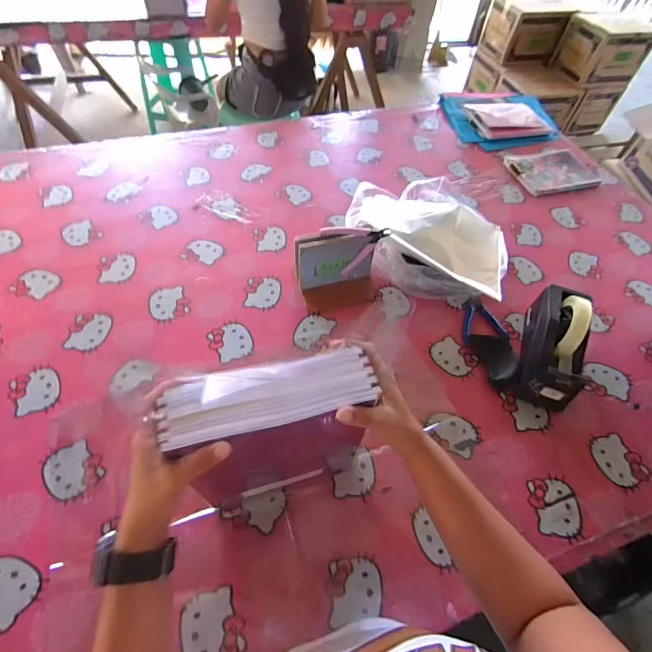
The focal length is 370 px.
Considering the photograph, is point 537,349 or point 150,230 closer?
point 537,349

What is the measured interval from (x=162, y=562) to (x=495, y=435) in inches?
19.61

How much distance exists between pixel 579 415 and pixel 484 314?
0.233m

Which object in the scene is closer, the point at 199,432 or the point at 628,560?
the point at 199,432

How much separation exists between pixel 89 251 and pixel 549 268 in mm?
991

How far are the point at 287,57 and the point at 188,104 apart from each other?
108.0cm

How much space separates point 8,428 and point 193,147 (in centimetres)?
79.4

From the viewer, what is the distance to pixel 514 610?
13.12 inches

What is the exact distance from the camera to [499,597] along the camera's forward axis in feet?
1.112

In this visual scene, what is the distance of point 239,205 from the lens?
88.0 centimetres

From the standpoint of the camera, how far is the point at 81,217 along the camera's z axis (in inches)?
32.65

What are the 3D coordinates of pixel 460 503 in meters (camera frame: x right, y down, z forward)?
(0.133, 0.175, 0.363)

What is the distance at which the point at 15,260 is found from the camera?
0.754 meters

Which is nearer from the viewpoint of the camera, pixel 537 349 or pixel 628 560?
pixel 537 349

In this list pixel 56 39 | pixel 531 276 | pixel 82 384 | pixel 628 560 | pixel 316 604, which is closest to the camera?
pixel 316 604

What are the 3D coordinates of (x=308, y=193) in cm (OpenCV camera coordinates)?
(-4.3, -32.9, 91.6)

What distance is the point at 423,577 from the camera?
0.491 m

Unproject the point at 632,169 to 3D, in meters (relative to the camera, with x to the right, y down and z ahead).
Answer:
(1.390, -0.712, 1.672)

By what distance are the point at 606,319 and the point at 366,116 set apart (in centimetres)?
87.7

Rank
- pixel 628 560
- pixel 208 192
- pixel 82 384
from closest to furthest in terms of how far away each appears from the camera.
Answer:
1. pixel 82 384
2. pixel 208 192
3. pixel 628 560

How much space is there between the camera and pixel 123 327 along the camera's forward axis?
677 mm

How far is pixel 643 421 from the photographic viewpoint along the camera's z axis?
614mm

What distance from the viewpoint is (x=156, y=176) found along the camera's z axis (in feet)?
3.028
